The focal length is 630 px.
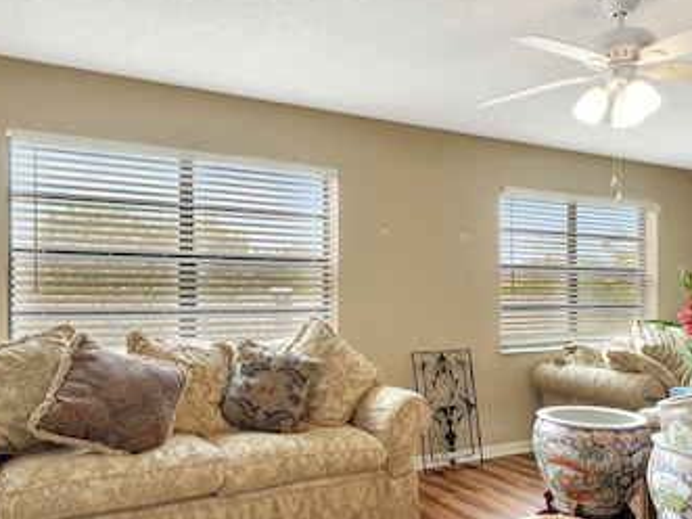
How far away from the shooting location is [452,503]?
3.63m

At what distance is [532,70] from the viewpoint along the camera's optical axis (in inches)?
134

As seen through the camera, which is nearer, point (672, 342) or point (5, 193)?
point (5, 193)

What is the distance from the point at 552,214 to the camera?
17.3 ft

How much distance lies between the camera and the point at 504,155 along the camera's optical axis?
5.00m

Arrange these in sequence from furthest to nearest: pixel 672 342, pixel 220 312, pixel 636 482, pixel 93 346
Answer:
pixel 672 342, pixel 220 312, pixel 93 346, pixel 636 482

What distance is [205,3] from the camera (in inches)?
107

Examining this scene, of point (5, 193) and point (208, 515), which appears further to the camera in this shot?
point (5, 193)

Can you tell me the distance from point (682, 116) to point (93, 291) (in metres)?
3.89

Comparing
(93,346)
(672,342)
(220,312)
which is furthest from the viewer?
(672,342)

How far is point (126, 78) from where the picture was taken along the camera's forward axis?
12.1 feet

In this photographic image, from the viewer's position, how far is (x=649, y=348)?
15.4 feet

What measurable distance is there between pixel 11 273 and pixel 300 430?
1702mm

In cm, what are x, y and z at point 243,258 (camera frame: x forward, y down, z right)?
(396, 0, -63)

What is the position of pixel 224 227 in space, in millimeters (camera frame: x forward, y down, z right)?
(3914, -188, -731)

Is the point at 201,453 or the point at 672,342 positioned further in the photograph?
the point at 672,342

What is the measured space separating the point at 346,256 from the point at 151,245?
124 cm

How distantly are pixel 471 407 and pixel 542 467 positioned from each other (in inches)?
77.5

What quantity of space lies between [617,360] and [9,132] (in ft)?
13.4

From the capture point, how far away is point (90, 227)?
3.54m

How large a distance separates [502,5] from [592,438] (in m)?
1.82

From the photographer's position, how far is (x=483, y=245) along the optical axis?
4.84 m

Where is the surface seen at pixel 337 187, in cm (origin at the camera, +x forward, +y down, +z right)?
(426, -47, -5)
